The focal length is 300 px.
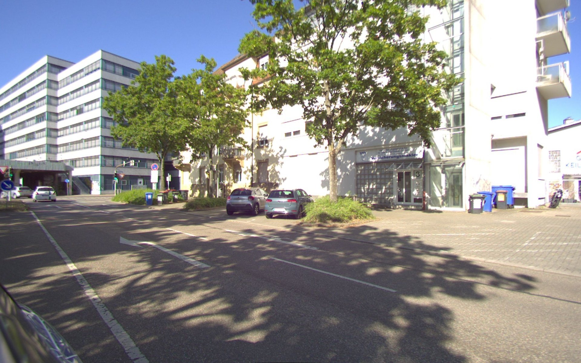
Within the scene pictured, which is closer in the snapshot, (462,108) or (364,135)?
(462,108)

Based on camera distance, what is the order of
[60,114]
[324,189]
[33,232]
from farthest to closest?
[60,114]
[324,189]
[33,232]

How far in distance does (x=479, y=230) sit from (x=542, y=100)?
15092 millimetres

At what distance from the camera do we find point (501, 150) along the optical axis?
19.3 meters

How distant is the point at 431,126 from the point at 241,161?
63.6 ft

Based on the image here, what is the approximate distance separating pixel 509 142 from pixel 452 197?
5.31 meters

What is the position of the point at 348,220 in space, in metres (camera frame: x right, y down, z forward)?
(2.57, 1.59, 12.40)

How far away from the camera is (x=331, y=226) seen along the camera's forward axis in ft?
39.1

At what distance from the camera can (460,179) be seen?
17.7 metres

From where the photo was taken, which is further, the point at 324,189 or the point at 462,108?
the point at 324,189

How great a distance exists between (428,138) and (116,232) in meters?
13.7

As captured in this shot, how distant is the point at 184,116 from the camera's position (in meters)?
22.2

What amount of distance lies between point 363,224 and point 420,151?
7.91 m

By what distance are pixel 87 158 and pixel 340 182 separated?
2442 inches

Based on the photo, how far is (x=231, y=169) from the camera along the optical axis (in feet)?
105

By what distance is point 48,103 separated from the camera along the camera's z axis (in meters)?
71.8

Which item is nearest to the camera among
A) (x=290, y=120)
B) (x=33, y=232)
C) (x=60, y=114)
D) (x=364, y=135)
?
(x=33, y=232)

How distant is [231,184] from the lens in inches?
1264

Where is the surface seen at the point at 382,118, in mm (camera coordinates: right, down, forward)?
(4224, -2649, 13162)

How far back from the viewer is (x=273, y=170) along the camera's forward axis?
89.5 feet

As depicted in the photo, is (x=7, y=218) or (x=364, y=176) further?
(x=364, y=176)

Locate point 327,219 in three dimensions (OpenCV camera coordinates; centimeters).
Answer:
(168, 154, 1231)

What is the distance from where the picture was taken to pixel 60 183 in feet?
211
